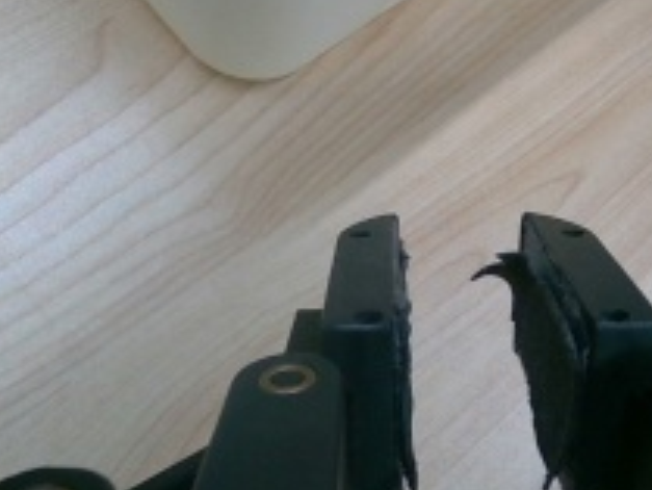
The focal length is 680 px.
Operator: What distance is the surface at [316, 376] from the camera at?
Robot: About 7.7 centimetres from the camera.
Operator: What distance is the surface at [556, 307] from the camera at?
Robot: About 8.9 centimetres from the camera.
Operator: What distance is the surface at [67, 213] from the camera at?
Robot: About 20.6 centimetres from the camera.
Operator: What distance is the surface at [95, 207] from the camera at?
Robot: About 20.7 centimetres from the camera.
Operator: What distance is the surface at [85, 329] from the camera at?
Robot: About 19.7 centimetres from the camera.
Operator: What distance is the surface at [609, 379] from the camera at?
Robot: About 7.8 centimetres from the camera.
